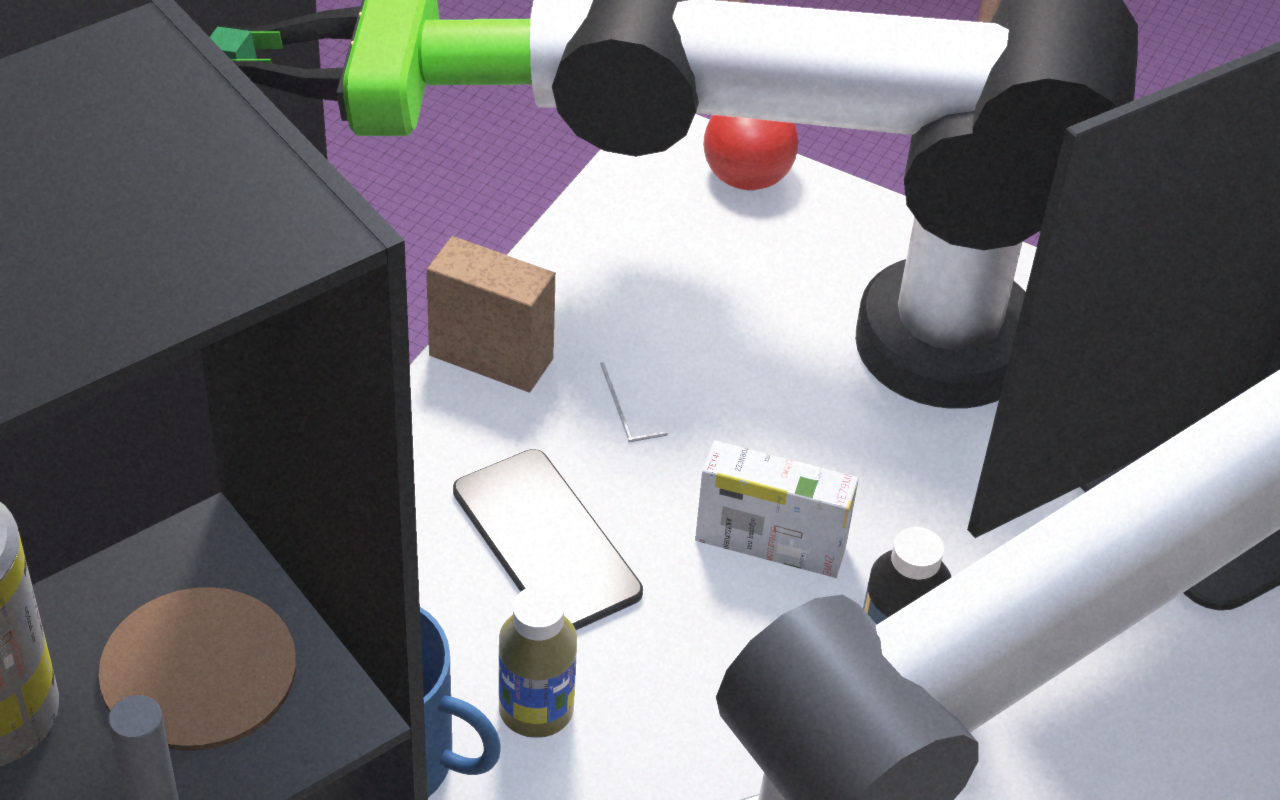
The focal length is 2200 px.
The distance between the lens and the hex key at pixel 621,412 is 1.53 m.
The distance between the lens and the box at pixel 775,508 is 1.41 m.
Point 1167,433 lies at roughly 1.40 m from the camera.
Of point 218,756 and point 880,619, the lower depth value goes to point 218,756.
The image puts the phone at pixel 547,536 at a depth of 1.44 m.
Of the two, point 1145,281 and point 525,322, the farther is point 525,322.
